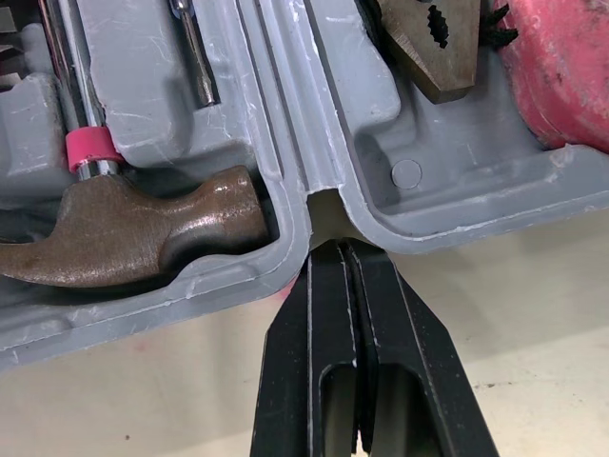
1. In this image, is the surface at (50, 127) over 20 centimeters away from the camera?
Nope
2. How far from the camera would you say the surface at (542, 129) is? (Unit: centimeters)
Approximately 8.9 centimeters
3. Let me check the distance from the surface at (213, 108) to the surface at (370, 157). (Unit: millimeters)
Approximately 40 millimeters
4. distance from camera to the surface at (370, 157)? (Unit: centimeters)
Approximately 9.3 centimeters
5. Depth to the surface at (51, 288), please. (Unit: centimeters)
Approximately 8.7 centimeters
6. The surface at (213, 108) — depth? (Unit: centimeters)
Approximately 8.8 centimeters
